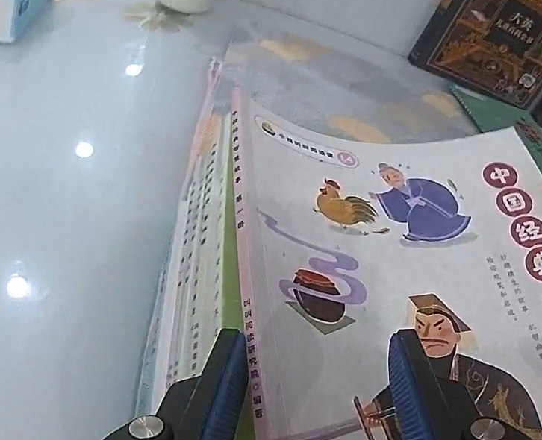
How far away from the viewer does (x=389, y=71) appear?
0.516 metres

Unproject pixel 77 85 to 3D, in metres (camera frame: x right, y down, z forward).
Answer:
(-0.149, -0.101, 0.315)

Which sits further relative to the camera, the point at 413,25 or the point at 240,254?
the point at 413,25

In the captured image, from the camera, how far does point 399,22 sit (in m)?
0.540

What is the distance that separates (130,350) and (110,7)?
0.374 m

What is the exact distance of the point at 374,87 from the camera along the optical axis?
462 mm

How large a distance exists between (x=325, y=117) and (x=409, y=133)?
0.093 meters

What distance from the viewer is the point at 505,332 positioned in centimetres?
16.4

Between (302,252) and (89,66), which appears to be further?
(89,66)

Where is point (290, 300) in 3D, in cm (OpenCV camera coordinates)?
(0.6, 2.6, 14.4)

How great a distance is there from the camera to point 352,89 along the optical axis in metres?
0.439

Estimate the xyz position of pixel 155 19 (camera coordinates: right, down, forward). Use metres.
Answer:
(-0.122, -0.204, 0.428)

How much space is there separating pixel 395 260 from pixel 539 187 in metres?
0.092

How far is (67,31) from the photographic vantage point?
0.366 metres

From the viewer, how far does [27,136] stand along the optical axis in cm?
26.5

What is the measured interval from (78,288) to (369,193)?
146mm

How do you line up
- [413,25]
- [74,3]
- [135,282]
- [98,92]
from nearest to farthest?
[135,282]
[98,92]
[74,3]
[413,25]

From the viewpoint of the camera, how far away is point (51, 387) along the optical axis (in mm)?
172

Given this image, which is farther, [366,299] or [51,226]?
[51,226]

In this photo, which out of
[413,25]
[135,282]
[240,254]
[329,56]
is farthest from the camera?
[413,25]

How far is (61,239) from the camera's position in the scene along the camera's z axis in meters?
0.225

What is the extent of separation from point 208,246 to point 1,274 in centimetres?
12.4

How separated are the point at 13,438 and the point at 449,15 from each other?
1.949 feet
